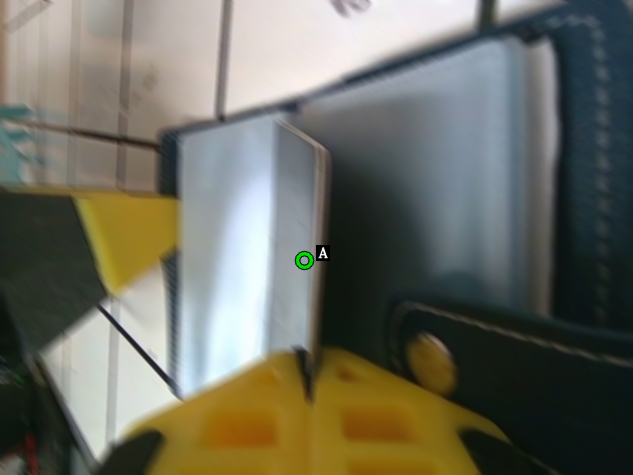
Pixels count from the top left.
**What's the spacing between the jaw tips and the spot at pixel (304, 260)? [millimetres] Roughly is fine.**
26 mm

